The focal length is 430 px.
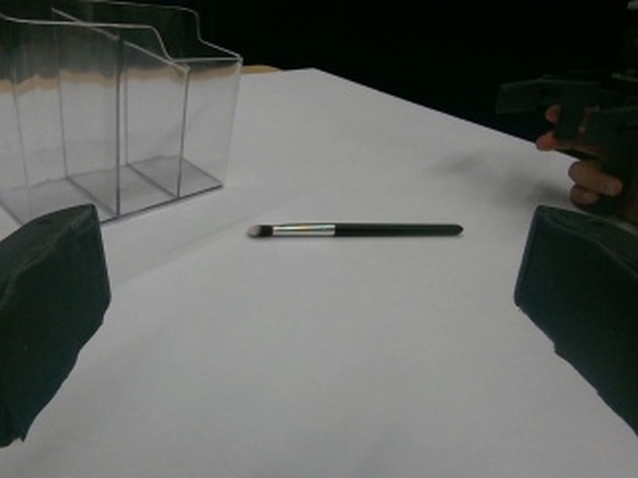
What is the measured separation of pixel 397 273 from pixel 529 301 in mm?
167

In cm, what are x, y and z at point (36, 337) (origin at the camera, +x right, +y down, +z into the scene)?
(-4.4, 1.5, 6.3)

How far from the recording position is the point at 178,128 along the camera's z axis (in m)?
0.235

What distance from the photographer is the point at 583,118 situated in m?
0.373

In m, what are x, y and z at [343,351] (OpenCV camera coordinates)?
(0.010, 0.049, 0.192)

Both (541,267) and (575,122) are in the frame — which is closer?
(541,267)

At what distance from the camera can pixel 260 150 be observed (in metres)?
0.369

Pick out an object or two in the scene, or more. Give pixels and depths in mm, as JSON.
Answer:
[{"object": "brush", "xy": [357, 228], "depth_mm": 282}, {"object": "organizer", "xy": [108, 110], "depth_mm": 196}]

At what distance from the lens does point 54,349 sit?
0.068 meters

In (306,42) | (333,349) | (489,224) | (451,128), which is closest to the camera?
(333,349)

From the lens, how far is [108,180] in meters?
0.215

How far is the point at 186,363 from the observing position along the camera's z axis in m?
0.165

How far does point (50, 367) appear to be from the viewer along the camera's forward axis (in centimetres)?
6.7

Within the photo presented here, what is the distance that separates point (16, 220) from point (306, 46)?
4.028 ft

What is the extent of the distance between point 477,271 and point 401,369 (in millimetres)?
114

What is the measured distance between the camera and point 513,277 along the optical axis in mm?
283

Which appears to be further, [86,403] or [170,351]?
[170,351]

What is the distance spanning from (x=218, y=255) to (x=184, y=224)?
35mm
